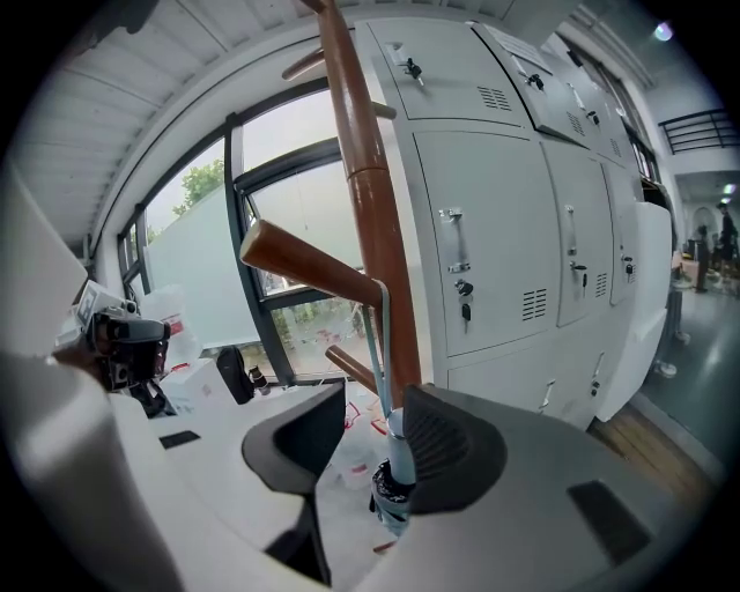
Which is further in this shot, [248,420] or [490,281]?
[248,420]

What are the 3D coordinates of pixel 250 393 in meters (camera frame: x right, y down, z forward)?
(-0.978, 0.764, 1.152)

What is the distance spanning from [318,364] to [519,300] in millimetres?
1384

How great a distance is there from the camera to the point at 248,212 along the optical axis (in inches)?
40.40

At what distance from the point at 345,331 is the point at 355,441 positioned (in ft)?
2.34

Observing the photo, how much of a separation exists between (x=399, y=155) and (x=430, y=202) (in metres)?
0.10

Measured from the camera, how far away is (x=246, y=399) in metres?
1.11

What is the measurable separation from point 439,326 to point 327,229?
1.06 m

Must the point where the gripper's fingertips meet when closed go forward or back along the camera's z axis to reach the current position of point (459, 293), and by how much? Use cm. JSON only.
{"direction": "forward", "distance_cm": 17.7}

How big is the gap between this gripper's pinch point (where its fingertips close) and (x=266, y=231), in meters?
0.10

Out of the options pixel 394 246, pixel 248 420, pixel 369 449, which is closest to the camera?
pixel 394 246

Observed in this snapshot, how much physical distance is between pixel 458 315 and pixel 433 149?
0.30 m

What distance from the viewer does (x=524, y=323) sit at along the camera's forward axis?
0.30 metres

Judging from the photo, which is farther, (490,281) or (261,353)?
(261,353)

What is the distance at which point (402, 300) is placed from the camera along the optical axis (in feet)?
0.41

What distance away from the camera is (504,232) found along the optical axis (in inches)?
10.45

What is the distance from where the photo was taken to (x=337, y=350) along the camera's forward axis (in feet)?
0.66

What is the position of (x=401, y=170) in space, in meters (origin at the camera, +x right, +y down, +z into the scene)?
(0.054, -0.229, 0.269)

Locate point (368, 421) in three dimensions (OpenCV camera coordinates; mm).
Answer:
(-18, 687, 870)

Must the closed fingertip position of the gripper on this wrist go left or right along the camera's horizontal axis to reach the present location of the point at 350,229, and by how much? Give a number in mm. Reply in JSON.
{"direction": "left", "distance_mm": 132}

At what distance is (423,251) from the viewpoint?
0.28 m

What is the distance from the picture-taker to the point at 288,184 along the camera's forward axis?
1020mm

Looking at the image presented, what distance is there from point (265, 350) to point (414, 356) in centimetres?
133.8

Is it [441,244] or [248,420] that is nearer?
[441,244]

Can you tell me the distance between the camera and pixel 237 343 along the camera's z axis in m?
1.20

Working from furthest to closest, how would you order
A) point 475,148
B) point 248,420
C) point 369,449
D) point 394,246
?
point 248,420, point 369,449, point 475,148, point 394,246

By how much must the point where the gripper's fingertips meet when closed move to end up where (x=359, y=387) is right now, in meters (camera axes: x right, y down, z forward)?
(-0.079, 0.559, 1.026)
